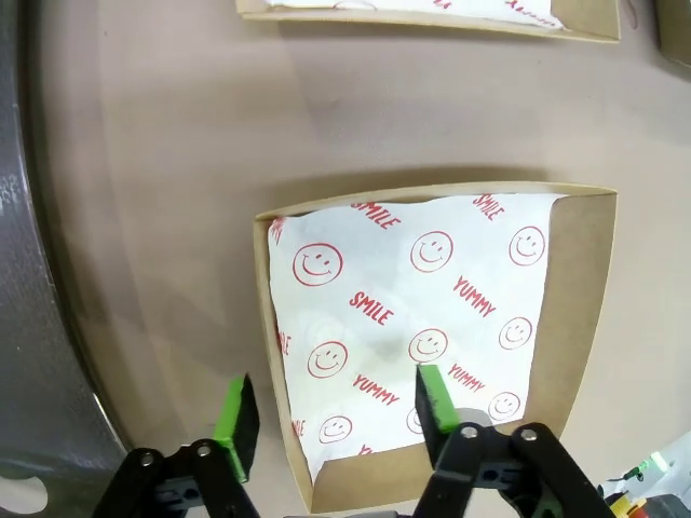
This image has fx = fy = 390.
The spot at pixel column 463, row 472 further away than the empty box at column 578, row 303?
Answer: no
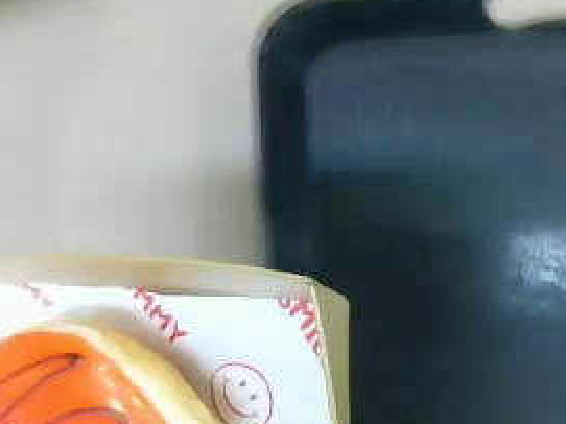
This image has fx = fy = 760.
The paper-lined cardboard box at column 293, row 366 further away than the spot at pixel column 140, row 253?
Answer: no
